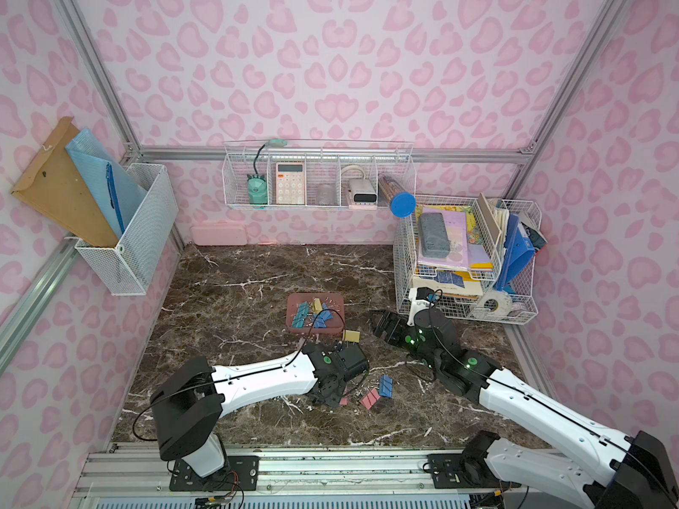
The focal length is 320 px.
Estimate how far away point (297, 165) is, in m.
0.966
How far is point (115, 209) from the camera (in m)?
0.696
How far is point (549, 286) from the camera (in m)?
0.953
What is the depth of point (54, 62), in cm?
68.4
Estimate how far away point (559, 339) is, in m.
0.911
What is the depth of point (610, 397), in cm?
75.9
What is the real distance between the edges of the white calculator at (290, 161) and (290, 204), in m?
0.131
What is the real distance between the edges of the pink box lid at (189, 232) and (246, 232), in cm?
21.8
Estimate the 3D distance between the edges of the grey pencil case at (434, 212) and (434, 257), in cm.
16.2
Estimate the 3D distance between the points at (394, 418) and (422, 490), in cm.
15.9
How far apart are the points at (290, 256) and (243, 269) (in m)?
0.180
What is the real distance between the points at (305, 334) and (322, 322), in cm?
6.7
